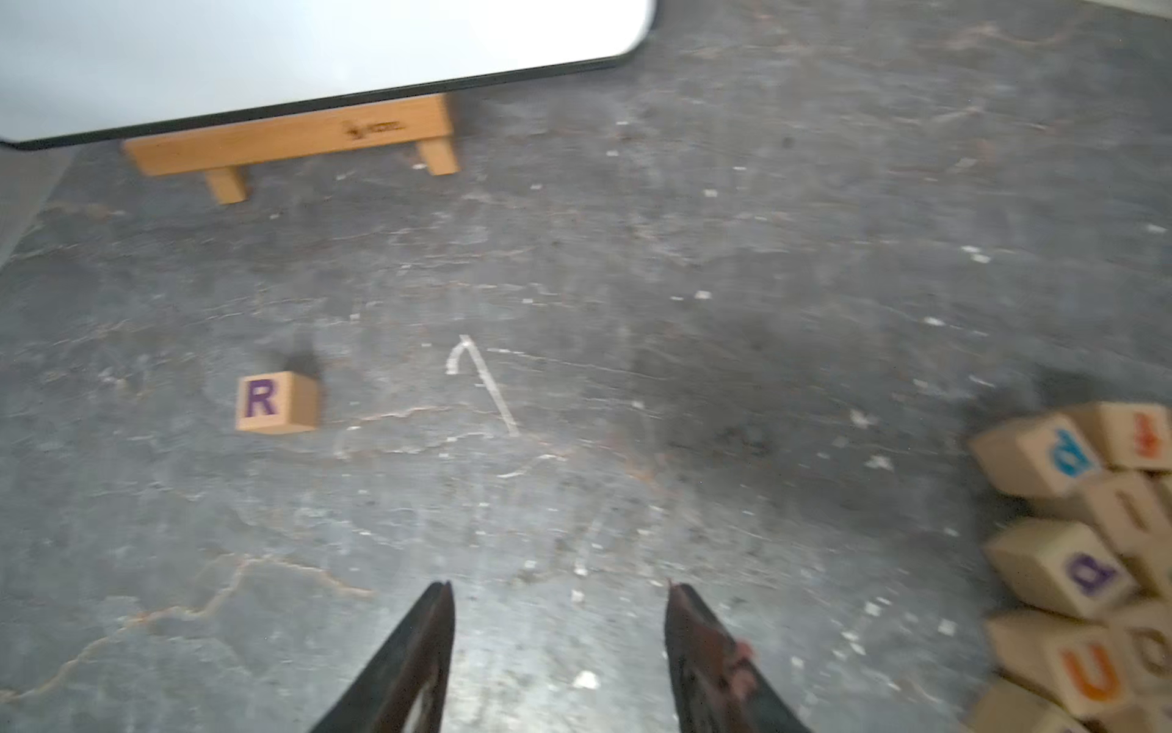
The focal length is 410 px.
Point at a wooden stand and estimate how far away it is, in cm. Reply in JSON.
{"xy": [213, 151], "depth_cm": 24.4}
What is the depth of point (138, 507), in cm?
25.4
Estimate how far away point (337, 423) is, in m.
0.258
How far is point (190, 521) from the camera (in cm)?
25.0
